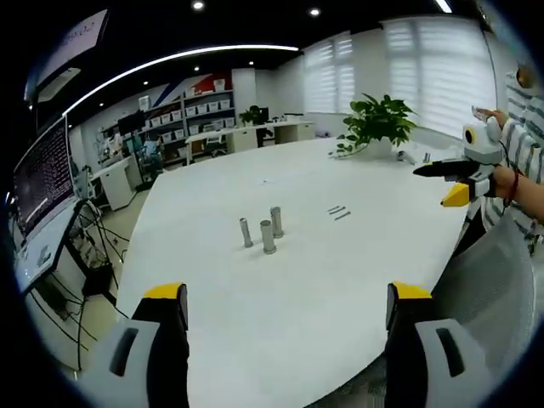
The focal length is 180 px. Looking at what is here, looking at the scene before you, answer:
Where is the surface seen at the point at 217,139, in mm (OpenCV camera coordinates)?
(-1768, -1797, 4317)

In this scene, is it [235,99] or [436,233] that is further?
[235,99]

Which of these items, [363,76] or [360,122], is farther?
[363,76]

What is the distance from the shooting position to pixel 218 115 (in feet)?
14.765

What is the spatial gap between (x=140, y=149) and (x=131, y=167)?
0.615 meters

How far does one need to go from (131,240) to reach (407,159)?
126.6 cm

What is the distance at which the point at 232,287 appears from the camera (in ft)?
0.881

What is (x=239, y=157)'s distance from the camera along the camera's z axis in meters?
1.008

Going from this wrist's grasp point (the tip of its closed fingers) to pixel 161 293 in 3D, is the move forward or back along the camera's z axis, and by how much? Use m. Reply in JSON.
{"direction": "back", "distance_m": 0.039}

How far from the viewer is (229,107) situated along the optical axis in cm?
455.6

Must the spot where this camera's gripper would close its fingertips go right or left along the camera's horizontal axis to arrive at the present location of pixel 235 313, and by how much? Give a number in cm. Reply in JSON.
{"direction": "left", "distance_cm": 7.4}

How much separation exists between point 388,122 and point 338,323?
35.37 inches

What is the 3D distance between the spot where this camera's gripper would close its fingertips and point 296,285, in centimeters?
16.9

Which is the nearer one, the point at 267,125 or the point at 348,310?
the point at 348,310

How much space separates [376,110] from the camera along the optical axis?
765 millimetres

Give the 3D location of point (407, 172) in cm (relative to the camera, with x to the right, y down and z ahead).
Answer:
(58.3, -16.6, 69.0)

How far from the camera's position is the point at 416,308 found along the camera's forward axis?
0.200ft

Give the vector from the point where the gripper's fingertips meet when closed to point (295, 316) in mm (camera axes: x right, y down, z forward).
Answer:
(13, 96, 105)

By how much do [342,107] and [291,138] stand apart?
122.7 centimetres

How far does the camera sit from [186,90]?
12.443 ft

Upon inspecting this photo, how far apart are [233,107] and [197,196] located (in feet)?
16.843

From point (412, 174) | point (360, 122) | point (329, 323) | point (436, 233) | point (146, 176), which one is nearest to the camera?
point (329, 323)

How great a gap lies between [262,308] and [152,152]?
464.4 centimetres

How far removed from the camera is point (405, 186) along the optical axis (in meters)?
0.554

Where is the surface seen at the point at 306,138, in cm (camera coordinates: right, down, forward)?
(44.9, -135.3, 336.3)

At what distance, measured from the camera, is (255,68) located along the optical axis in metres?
4.377

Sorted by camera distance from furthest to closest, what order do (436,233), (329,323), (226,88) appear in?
(226,88) → (436,233) → (329,323)
